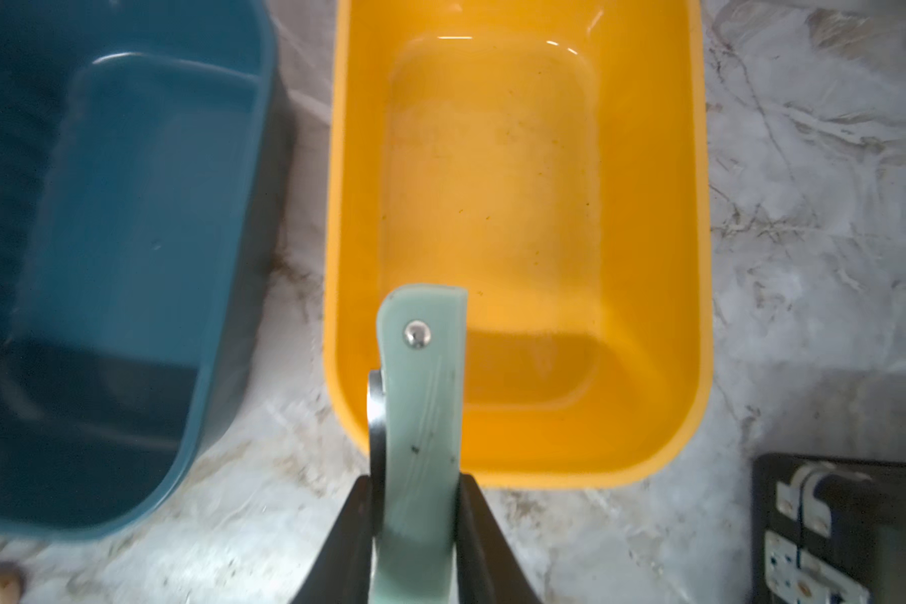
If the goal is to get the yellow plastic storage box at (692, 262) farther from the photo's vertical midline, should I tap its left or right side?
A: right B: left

B

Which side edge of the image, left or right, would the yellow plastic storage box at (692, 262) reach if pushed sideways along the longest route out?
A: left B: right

A

